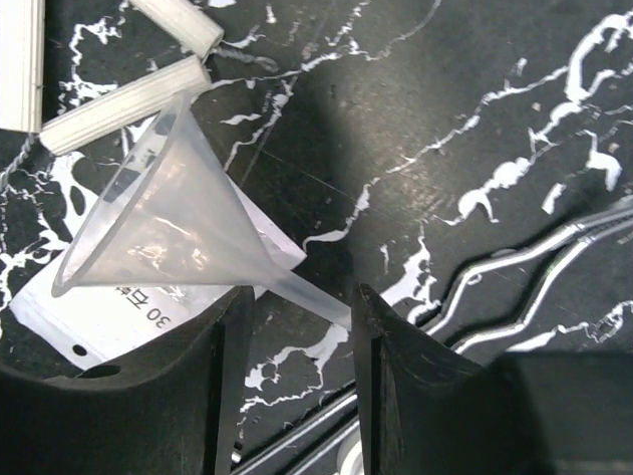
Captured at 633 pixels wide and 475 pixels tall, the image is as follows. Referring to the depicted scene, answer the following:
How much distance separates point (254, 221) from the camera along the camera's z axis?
15.3cm

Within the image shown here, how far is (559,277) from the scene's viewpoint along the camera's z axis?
0.538ft

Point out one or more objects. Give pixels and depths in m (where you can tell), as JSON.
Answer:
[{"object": "white triangle", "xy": [97, 55], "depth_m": 0.134}, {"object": "clear funnel", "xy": [157, 226]}]

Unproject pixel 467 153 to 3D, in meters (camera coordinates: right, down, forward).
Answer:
(0.052, -0.029, 0.148)

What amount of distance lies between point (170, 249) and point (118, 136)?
4.1 cm

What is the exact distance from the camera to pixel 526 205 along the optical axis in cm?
15.4

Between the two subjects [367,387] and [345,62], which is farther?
[345,62]

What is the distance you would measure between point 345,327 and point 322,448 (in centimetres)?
5.9

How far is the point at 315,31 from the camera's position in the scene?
0.440 feet

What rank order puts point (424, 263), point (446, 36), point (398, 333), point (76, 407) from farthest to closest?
point (424, 263) > point (446, 36) > point (398, 333) > point (76, 407)

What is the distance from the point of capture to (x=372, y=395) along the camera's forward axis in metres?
0.091

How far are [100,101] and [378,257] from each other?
10.5 centimetres

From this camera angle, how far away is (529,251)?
15.9 cm

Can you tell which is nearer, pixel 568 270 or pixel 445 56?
pixel 445 56

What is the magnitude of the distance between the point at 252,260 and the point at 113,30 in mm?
84

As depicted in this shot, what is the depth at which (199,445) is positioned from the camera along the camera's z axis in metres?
0.082

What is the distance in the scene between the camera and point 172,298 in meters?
0.158

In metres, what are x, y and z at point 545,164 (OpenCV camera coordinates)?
(0.080, -0.025, 0.150)
